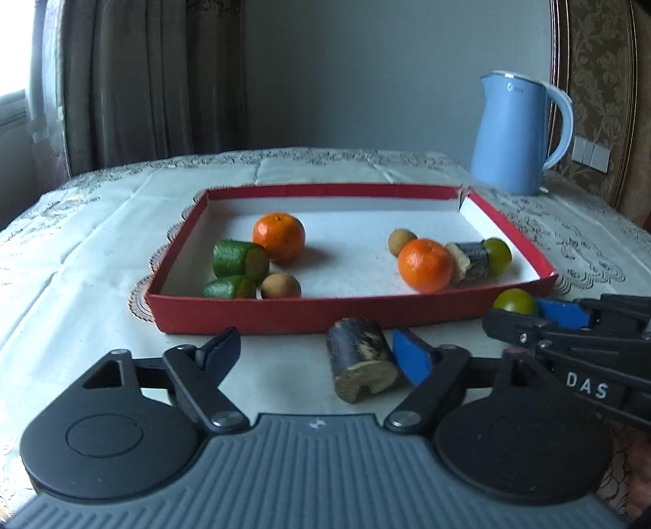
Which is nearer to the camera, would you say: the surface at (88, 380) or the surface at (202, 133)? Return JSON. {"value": "surface at (88, 380)"}
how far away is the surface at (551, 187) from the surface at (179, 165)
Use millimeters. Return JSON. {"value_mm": 825}
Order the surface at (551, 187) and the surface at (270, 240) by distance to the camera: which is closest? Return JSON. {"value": "surface at (270, 240)"}
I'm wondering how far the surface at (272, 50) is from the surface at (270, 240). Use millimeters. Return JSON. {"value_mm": 1192}
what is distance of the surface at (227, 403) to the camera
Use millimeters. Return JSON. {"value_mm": 67}
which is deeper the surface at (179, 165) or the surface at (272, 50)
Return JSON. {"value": "surface at (272, 50)"}
